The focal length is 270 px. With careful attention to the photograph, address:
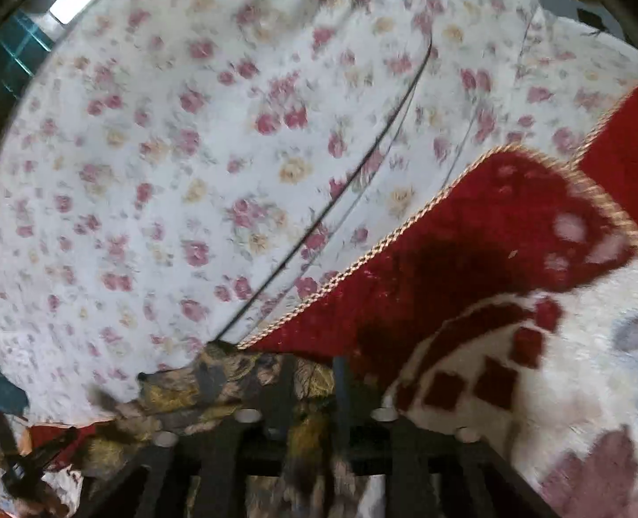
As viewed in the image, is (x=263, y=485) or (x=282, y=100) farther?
(x=282, y=100)

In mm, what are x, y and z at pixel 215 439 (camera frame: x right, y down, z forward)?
(-28, 48, 58)

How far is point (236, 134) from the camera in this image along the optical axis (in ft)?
0.774

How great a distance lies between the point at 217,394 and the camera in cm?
22.9

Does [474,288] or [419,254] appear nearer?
[474,288]

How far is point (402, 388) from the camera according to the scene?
159mm

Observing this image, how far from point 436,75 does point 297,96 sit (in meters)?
0.131

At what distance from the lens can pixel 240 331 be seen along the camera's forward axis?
0.887ft

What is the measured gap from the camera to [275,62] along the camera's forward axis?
0.228 meters

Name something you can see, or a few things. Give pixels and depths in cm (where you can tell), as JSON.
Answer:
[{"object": "garment", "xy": [201, 387], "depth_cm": 24.5}, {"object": "thin dark cord", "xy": [335, 197]}, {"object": "window", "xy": [26, 45]}]

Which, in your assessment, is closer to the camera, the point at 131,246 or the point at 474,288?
the point at 474,288

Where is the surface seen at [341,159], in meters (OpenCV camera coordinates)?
(0.019, -0.085, 0.222)

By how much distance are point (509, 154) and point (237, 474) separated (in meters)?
0.243

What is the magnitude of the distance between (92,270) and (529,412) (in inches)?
17.69

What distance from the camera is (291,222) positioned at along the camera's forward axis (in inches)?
9.29

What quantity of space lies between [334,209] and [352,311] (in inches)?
3.47

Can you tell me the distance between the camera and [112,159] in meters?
0.238

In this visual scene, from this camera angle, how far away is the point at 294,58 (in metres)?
0.225
